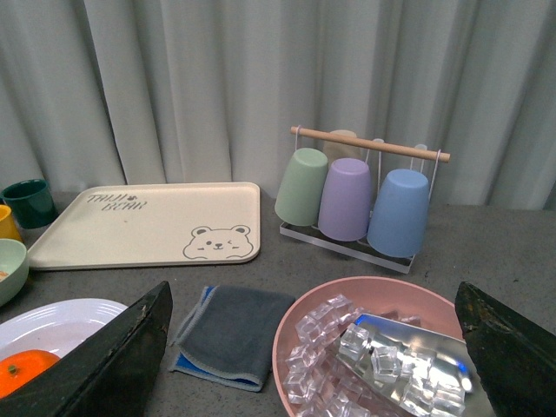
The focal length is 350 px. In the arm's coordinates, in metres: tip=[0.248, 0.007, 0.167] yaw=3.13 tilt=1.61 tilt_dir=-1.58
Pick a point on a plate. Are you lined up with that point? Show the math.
Plate: at (60, 316)
Where the gripper would land if it went straight down: below the picture
Error right in the picture ≈ -0.287 m
Error up in the picture ≈ 0.237 m
Picture right, in the arm's axes = (cos(yaw), sin(yaw)) = (cos(3.13), sin(3.13)) = (-1.000, 0.012)
Picture up, in the arm's axes = (-sin(yaw), cos(yaw)) = (-0.012, -1.000)
Move = error right * picture right + error up * picture up = -0.287 * (-1.000, 0.012) + 0.237 * (-0.012, -1.000) = (0.284, -0.240) m
New position = tip + move = (0.248, 0.007) + (0.284, -0.240) = (0.532, -0.233) m
Length of the move = sqrt(0.284^2 + (-0.240)^2) = 0.372 m
Lined up (within 0.02 m)? 0.372 >= 0.02, so no
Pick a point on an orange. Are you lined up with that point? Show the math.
Orange: at (23, 368)
Where the gripper would land if it went straight down: below the picture
Error right in the picture ≈ -0.261 m
Error up in the picture ≈ 0.142 m
Picture right, in the arm's axes = (cos(yaw), sin(yaw)) = (cos(3.13), sin(3.13)) = (-1.000, 0.012)
Picture up, in the arm's axes = (-sin(yaw), cos(yaw)) = (-0.012, -1.000)
Move = error right * picture right + error up * picture up = -0.261 * (-1.000, 0.012) + 0.142 * (-0.012, -1.000) = (0.259, -0.145) m
New position = tip + move = (0.248, 0.007) + (0.259, -0.145) = (0.507, -0.138) m
Length of the move = sqrt(0.259^2 + (-0.145)^2) = 0.297 m
Lined up (within 0.02 m)? 0.297 >= 0.02, so no
